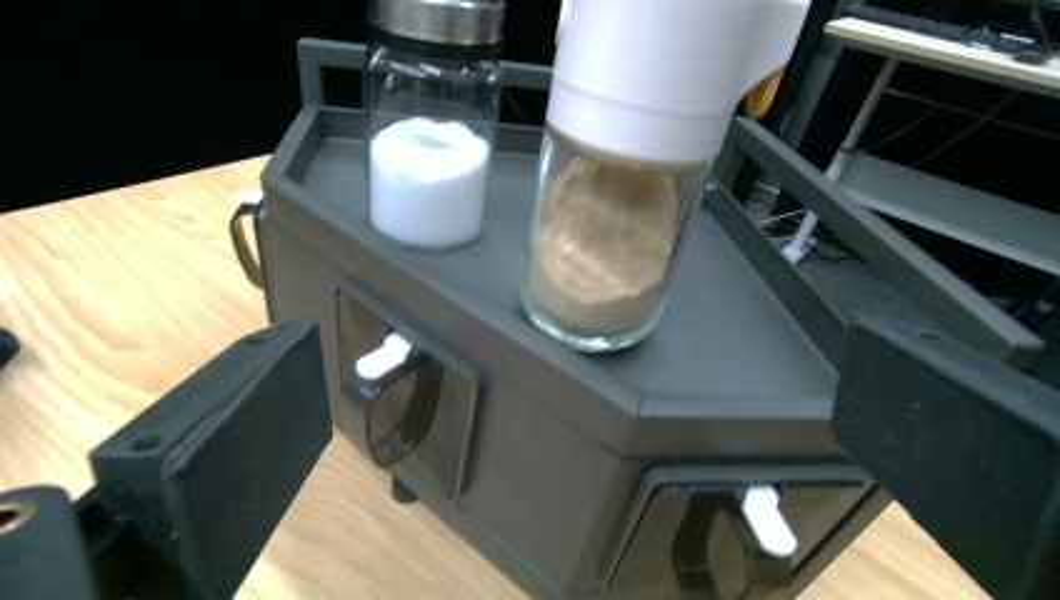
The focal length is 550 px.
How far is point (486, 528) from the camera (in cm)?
20.1
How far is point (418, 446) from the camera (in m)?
0.207
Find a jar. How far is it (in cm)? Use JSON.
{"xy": [431, 68], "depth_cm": 19.4}
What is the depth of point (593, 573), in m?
0.172
